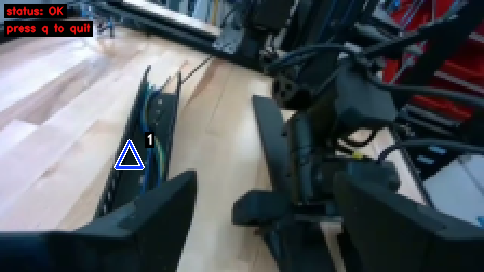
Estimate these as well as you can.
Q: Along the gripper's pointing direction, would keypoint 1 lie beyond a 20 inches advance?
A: No.
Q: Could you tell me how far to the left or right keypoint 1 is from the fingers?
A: Left by 5.9 inches.
